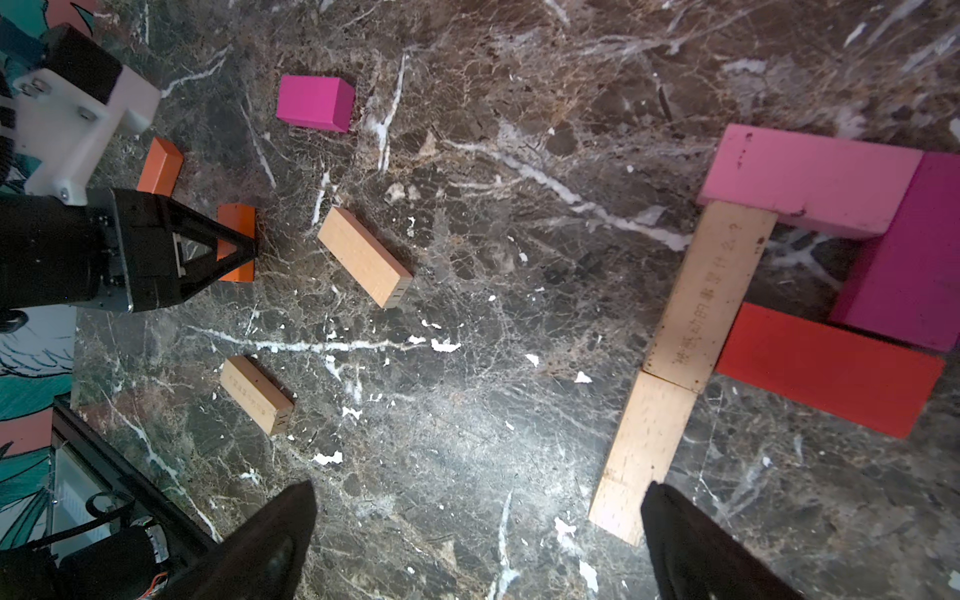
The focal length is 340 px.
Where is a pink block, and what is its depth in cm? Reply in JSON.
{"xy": [810, 177], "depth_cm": 12.9}
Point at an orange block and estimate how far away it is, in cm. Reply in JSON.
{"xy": [237, 216], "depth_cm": 27.8}
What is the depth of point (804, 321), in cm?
13.1
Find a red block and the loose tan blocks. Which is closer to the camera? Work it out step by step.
Red block: at (832, 369), depth: about 12.7 cm
Loose tan blocks: at (364, 255), depth: about 22.3 cm
Compare the depths: 12.7 < 22.3
Closer to the camera: red block
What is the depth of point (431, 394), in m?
0.221
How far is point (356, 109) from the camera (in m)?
0.240
